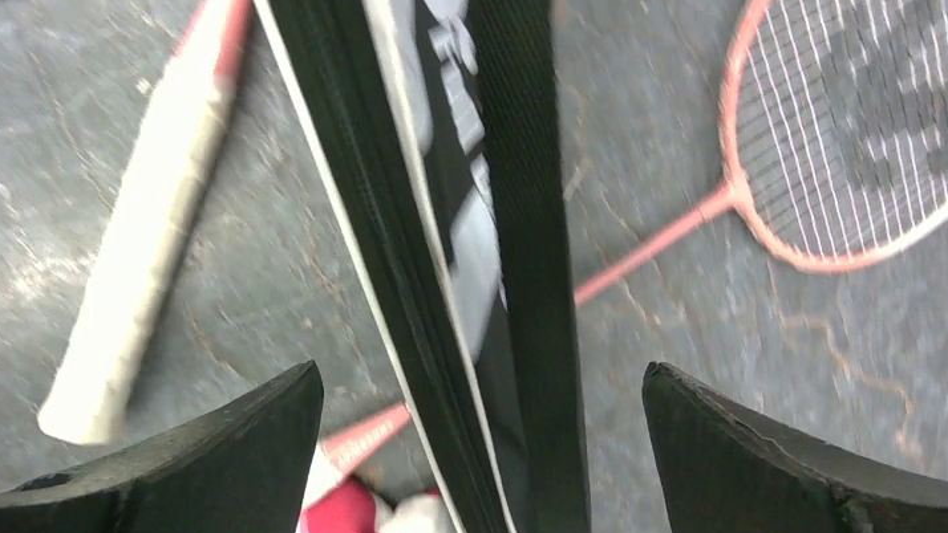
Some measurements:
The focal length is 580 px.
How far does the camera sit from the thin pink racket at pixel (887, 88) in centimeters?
31.6
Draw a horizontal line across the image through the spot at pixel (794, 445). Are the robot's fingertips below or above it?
above
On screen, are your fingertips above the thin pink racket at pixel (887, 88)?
no
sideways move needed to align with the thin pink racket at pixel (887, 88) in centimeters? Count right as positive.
22.4
